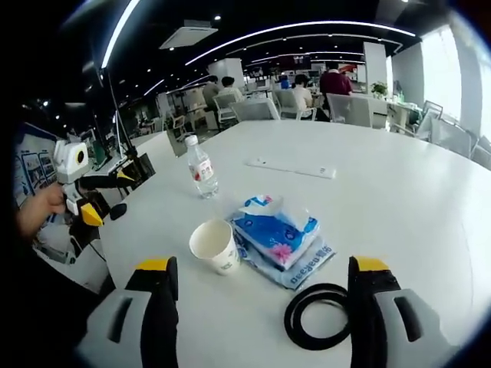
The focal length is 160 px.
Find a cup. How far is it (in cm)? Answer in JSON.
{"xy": [214, 245], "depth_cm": 26.1}
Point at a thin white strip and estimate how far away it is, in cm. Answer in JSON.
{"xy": [291, 167], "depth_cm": 52.4}
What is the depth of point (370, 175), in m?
0.423
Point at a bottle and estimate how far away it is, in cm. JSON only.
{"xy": [201, 169], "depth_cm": 40.5}
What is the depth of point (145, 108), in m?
4.012
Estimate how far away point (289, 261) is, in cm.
24.1
